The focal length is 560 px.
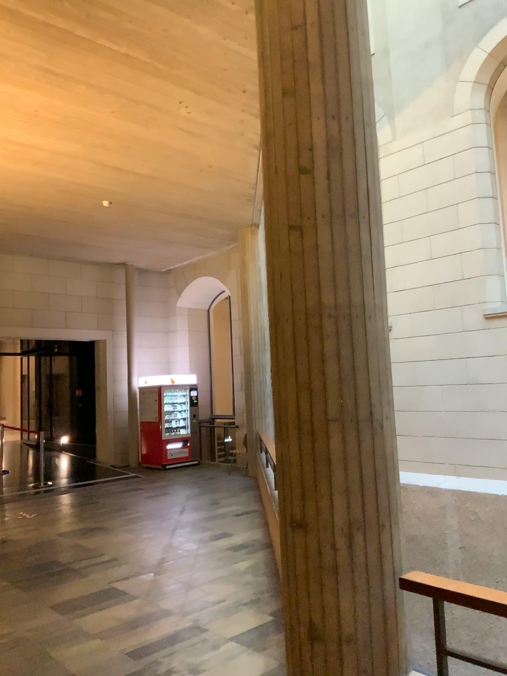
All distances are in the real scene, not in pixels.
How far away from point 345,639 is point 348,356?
111 cm

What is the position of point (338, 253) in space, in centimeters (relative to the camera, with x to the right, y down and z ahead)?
(36, -32, 236)

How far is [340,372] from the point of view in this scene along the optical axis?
231 cm

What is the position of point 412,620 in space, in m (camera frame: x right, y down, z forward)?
(0.71, 1.29, 2.50)

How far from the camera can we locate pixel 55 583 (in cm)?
483

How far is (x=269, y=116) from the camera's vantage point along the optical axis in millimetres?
2580

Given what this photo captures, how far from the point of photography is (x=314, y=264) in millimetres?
2369

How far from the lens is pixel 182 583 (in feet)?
15.5

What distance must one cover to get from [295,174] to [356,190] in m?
0.27

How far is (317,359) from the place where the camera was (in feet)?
7.67

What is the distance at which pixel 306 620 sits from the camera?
229cm

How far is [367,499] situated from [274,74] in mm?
1908

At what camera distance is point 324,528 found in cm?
227

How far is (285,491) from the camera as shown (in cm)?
241

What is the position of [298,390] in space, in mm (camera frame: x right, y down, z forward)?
(196, 256, 2391)

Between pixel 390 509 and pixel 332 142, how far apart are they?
1560 mm

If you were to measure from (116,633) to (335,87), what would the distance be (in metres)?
3.73
